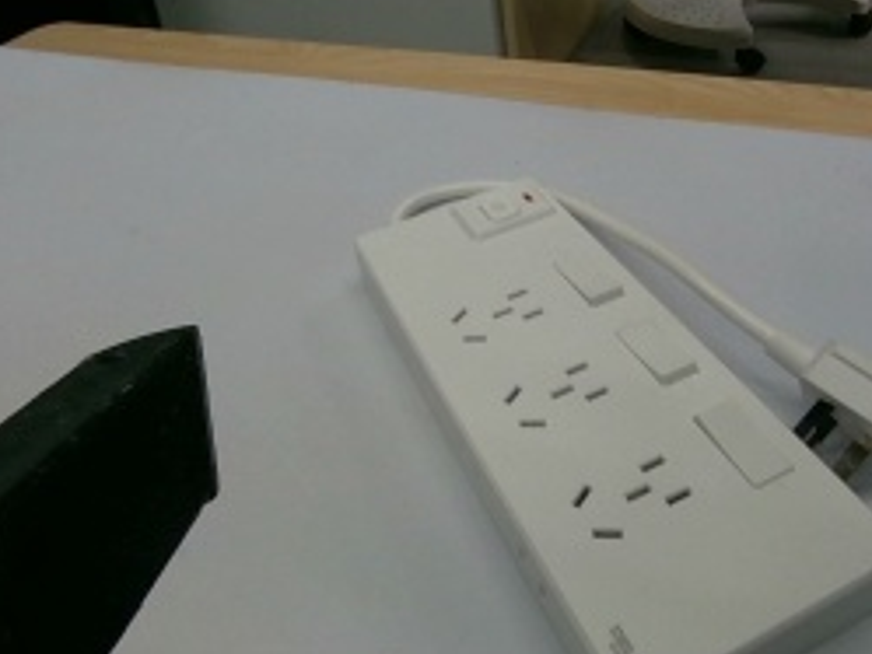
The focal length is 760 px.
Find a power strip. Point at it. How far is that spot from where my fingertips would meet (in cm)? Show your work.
Where the fingertips would meet: at (559, 344), depth ~ 11.2 cm
Power strip: at (705, 554), depth ~ 19.8 cm
Ahead = object depth - fingertip depth = 19.8 - 11.2 = 8.6 cm
Right of the fingertips ~ 4.5 cm
Down from the fingertips ~ 6.0 cm
Total distance = sqrt(ahead**2 + right**2 + down**2) = sqrt(8.6**2 + 4.5**2 + 6.0**2) = 11.4 cm
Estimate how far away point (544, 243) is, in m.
0.303
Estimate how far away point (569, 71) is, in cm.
51.9
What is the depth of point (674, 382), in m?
0.241
